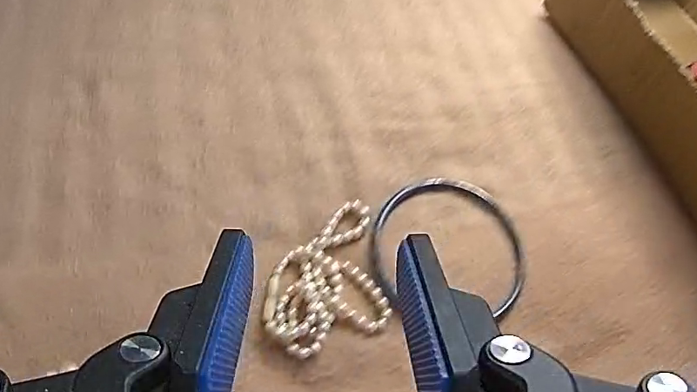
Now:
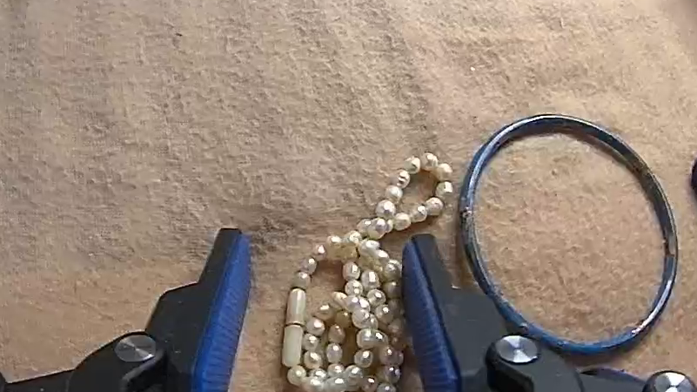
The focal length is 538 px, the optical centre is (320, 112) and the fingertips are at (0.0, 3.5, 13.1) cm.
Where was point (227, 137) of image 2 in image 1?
[231, 184]
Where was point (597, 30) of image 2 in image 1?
[486, 121]
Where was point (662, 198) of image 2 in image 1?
[518, 236]
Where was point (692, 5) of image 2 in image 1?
[574, 97]
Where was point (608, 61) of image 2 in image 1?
[492, 143]
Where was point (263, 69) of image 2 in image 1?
[254, 143]
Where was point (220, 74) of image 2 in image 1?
[228, 146]
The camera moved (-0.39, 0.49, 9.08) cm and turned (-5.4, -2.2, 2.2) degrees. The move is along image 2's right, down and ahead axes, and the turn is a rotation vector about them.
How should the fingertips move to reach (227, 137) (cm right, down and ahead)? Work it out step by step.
Same point in image 1: (231, 184)
Lens distortion: too large to triangulate
Depth ~ 13.4 cm
Right of the camera = (x - centre x) * depth / focal length = (227 - 320) * 13.4 / 538 = -2.3 cm
Down from the camera = (y - centre y) * depth / focal length = (137 - 112) * 13.4 / 538 = 0.6 cm
Offset = (right, down, depth) - fingertips = (-2.3, 0.6, 13.4) - (0.0, 3.5, 13.1) = (-2.3, -2.9, 0.3) cm
Between the fingers? no
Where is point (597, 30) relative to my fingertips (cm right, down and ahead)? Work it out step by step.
Same point in image 1: (486, 121)
Lens distortion: too large to triangulate
Depth ~ 17.2 cm
Right of the camera ~ 9.8 cm
Down from the camera ~ -2.9 cm
Offset = (right, down, depth) - fingertips = (9.8, -2.9, 17.2) - (0.0, 3.5, 13.1) = (9.8, -6.4, 4.1) cm
Between the fingers? no
